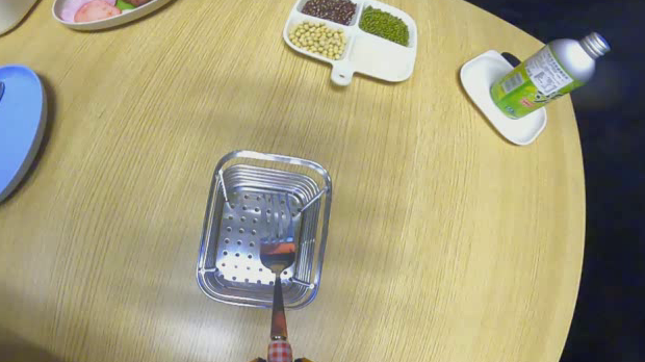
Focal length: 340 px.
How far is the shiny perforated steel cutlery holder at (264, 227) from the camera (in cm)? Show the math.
Actual size ≈ 10.5 cm
Edge pixels: (204, 221), (326, 239)
Size in pixels = sqrt((326 - 204)^2 + (239 - 221)^2) = 123 px
Distance = focal length * actual size / size in pixels = 340 * 10.5 / 123 = 29.0 cm
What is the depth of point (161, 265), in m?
0.281
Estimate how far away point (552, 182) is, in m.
0.345
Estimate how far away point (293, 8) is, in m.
0.323
